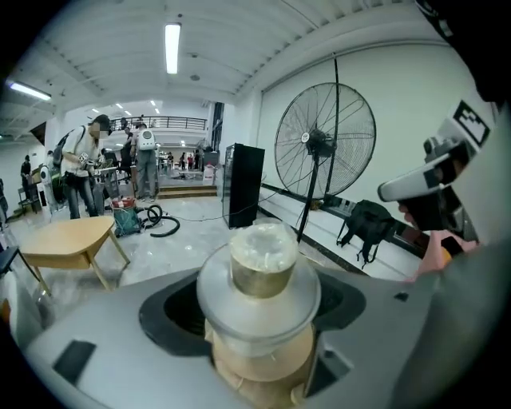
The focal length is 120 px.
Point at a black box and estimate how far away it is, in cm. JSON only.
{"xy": [243, 186], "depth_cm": 151.4}
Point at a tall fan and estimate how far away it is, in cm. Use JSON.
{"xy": [326, 140], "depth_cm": 69.4}
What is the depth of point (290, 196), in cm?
205.3
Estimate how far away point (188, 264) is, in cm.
96.4
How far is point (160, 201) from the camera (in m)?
2.265
